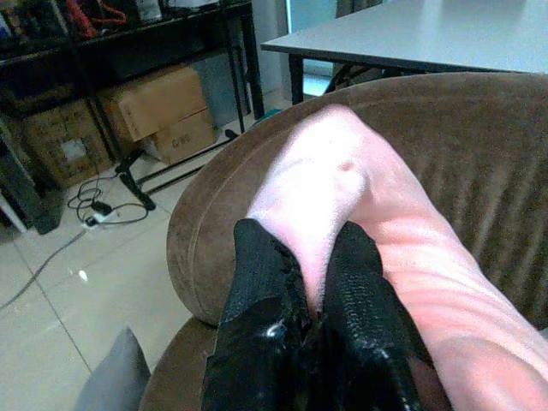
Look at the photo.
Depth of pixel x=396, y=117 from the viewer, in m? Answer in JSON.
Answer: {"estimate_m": 0.507}
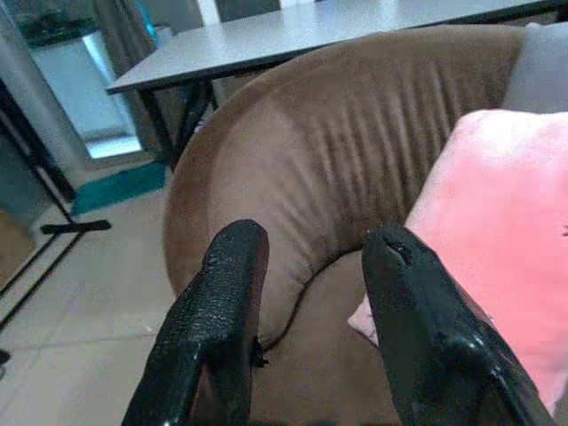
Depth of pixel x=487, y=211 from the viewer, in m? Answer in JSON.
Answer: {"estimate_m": 0.430}
